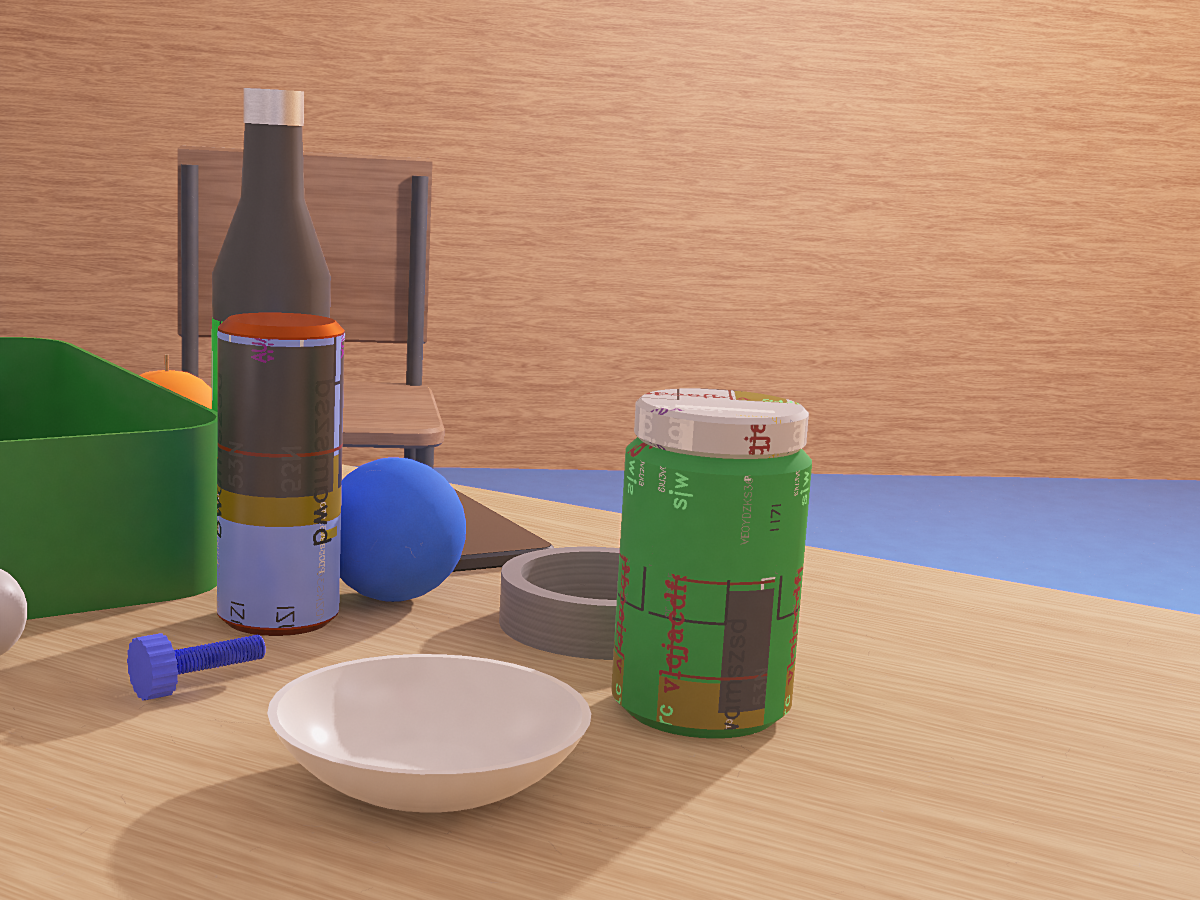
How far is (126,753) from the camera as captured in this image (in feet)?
1.76

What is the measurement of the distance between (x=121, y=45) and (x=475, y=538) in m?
3.36

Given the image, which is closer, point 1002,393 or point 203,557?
point 203,557

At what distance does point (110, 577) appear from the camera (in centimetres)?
68.4

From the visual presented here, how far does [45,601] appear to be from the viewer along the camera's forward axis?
670mm

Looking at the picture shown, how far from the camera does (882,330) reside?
4.27 metres

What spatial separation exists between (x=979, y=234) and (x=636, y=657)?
152.89 inches

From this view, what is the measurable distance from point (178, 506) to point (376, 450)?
344.0cm

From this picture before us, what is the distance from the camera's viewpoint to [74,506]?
0.67 meters

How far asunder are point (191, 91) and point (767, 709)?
3582 mm

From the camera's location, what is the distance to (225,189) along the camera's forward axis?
2575mm

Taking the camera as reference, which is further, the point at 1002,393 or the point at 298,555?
the point at 1002,393

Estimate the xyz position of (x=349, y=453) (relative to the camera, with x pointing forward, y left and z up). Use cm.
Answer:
(410.2, 66.6, -0.9)

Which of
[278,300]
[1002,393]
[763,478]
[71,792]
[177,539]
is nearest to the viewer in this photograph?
[71,792]

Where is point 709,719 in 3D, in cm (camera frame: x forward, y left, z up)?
(57.0, -4.0, -10.0)

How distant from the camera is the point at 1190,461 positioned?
4.51m

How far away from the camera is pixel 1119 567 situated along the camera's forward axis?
138.59 inches
